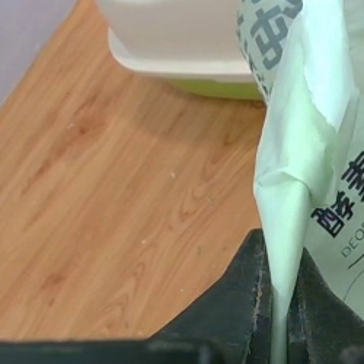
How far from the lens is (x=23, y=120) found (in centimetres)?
67.9

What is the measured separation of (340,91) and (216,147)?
39.1cm

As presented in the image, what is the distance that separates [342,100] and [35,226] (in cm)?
50.8

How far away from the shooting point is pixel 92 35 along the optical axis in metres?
0.682

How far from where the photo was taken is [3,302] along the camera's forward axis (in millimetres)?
566

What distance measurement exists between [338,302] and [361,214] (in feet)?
0.190

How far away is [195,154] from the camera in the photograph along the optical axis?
1.686ft

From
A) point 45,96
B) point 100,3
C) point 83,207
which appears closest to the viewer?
point 100,3

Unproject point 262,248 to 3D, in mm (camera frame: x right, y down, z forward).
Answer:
(19, 15, 131)

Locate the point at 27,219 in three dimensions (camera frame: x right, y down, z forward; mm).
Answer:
(-151, 37, 601)

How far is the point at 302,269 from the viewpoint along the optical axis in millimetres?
113

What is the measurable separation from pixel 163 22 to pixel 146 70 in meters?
0.055

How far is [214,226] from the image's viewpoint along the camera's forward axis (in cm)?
46.9

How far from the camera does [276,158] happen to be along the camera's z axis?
116 millimetres

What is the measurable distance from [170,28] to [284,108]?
31.6 cm

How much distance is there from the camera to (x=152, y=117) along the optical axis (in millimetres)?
567

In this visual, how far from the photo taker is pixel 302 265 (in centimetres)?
11.6

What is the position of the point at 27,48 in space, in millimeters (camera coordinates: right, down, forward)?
(-180, -158, 712)

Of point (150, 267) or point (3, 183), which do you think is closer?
point (150, 267)

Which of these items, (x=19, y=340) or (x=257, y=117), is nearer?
(x=257, y=117)

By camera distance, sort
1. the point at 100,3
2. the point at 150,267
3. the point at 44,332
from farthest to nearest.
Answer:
the point at 44,332
the point at 150,267
the point at 100,3

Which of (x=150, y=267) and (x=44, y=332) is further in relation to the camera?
(x=44, y=332)

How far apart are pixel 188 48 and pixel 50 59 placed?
323 mm
